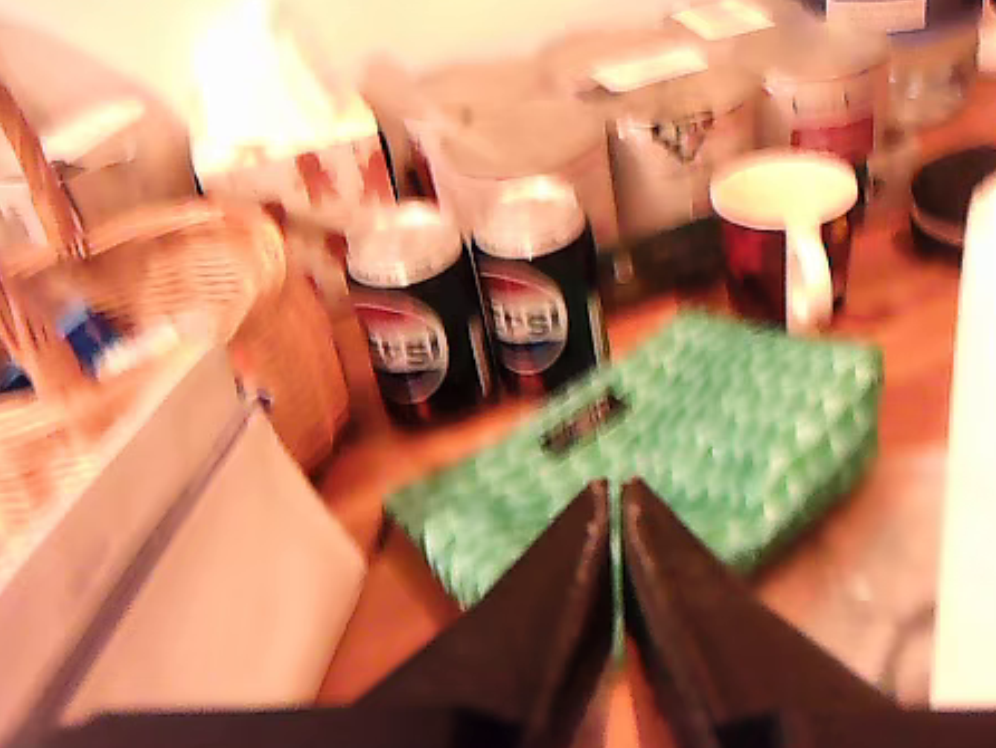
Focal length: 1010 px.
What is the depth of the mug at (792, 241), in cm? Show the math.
Actual size ≈ 7.1 cm
Edge pixels: (722, 232), (848, 249)
Apparent size = √((848 − 722)² + (249 − 232)²) = 127 px
Distance = focal length × actual size ÷ apparent size = 1010 × 7.1 ÷ 127 = 56.5 cm
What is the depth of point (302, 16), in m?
0.693
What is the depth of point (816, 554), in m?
0.448
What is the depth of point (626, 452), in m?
0.497
